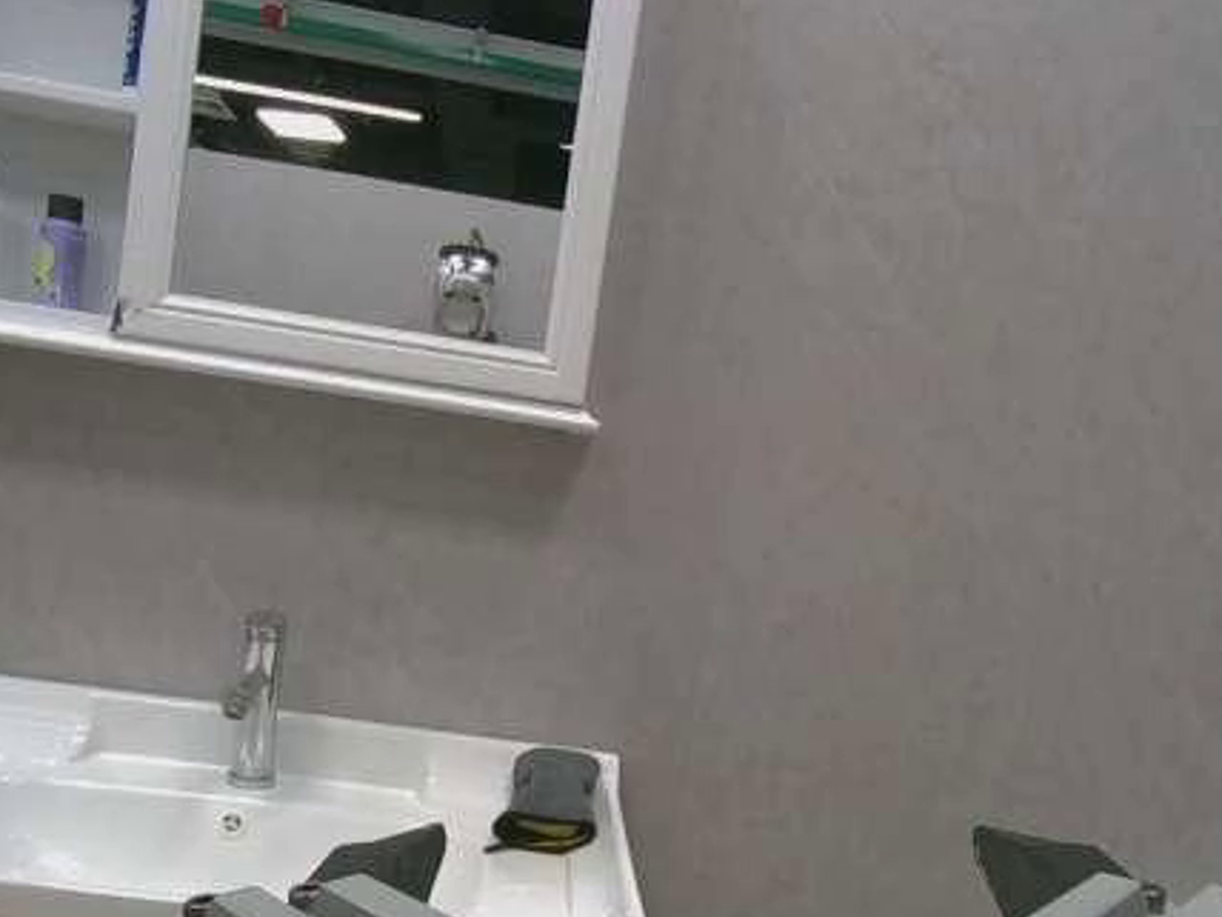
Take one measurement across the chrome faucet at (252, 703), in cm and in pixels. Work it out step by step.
Physical size: about 18.7 cm
Opposite edges: (246, 786), (259, 612)
Size in pixels = sqrt((259 - 246)^2 + (786 - 612)^2) = 174 px
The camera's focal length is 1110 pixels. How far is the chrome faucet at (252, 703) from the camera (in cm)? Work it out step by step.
Distance from the camera = focal length * physical size / size in pixels = 1110 * 18.7 / 174 = 119.3 cm
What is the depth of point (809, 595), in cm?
123.9
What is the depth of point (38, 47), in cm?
114.0
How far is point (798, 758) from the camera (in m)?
1.27
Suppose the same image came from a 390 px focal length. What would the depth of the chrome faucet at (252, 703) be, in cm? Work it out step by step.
Distance from the camera = focal length * physical size / size in pixels = 390 * 18.7 / 174 = 41.9 cm
